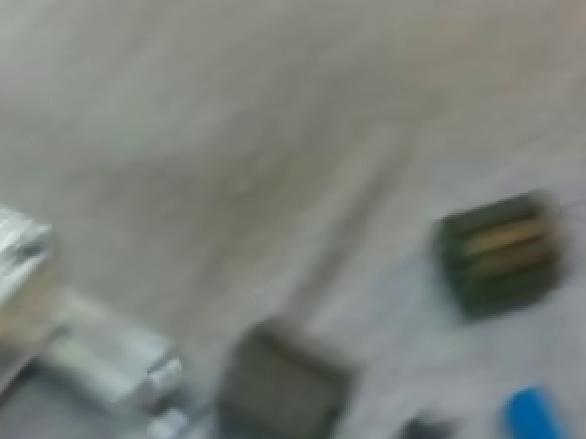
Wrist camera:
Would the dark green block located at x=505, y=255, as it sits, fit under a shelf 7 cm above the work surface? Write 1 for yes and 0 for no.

1

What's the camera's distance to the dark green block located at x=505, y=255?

44.4 cm

